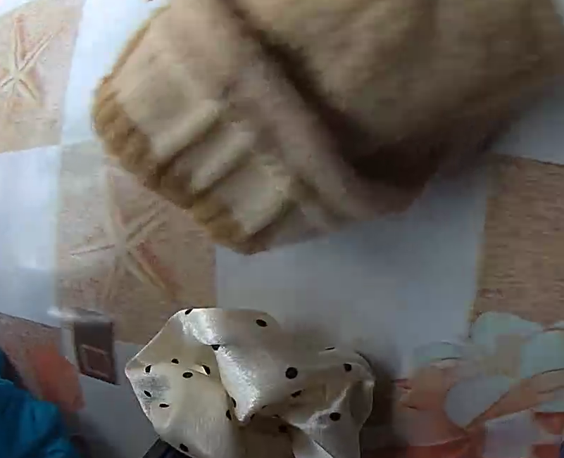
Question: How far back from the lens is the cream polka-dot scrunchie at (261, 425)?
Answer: 9.7 cm.

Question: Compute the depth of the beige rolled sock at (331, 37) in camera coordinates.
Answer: 5.5 cm.

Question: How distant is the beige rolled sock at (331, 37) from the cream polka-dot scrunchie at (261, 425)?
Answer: 8.5 cm.

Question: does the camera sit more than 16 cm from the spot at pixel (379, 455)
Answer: No.

